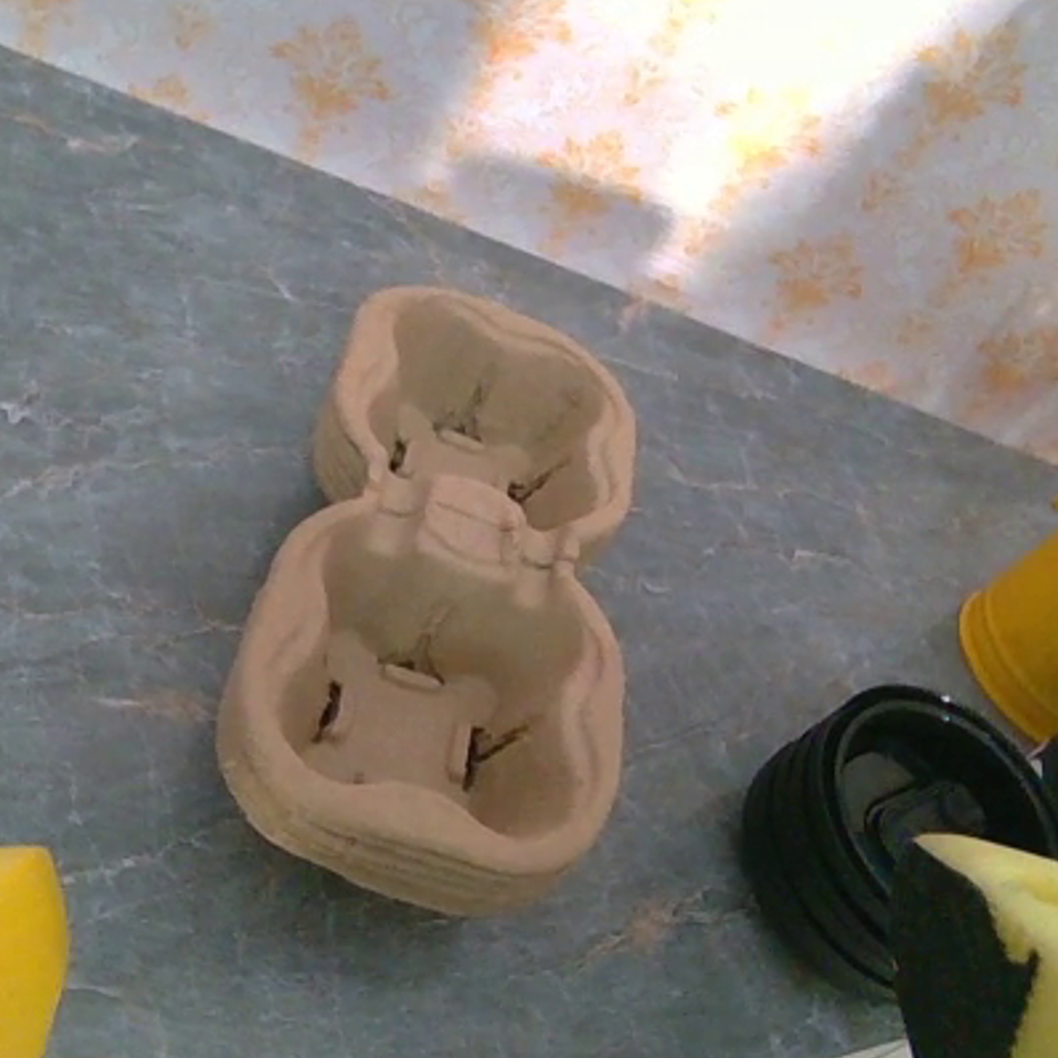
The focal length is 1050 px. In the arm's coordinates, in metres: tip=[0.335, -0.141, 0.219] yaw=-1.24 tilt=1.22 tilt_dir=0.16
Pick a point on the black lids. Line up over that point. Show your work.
Black lids: pixel (870, 841)
Going straight down, the gripper lands: below the picture
Gap right in the picture ≈ 0.203 m
Gap up in the picture ≈ 0.105 m
Picture right, in the arm's axes = (cos(yaw), sin(yaw)) = (cos(-1.24), sin(-1.24)) = (0.325, -0.946)
Picture up, in the arm's axes = (-sin(yaw), cos(yaw)) = (0.946, 0.325)
Move = gap right * picture right + gap up * picture up = 0.203 * (0.325, -0.946) + 0.105 * (0.946, 0.325) = (0.165, -0.158) m
Target = tip + move = (0.335, -0.141) + (0.165, -0.158) = (0.500, -0.299) m
Length of the move = sqrt(0.165^2 + (-0.158)^2) = 0.228 m
Lined up before moving (within 0.02 m)? 0.228 >= 0.02, so no
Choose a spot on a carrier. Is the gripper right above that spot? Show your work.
Carrier: pixel (431, 668)
Going straight down, the gripper lands: below the picture
Gap right in the picture ≈ 0.064 m
Gap up in the picture ≈ 0.145 m
Picture right, in the arm's axes = (cos(yaw), sin(yaw)) = (cos(-1.24), sin(-1.24)) = (0.325, -0.946)
Picture up, in the arm's axes = (-sin(yaw), cos(yaw)) = (0.946, 0.325)
Move = gap right * picture right + gap up * picture up = 0.064 * (0.325, -0.946) + 0.145 * (0.946, 0.325) = (0.158, -0.013) m
Target = tip + move = (0.335, -0.141) + (0.158, -0.013) = (0.493, -0.154) m
Length of the move = sqrt(0.158^2 + (-0.013)^2) = 0.159 m
Lined up (within 0.02 m)? 0.159 >= 0.02, so no
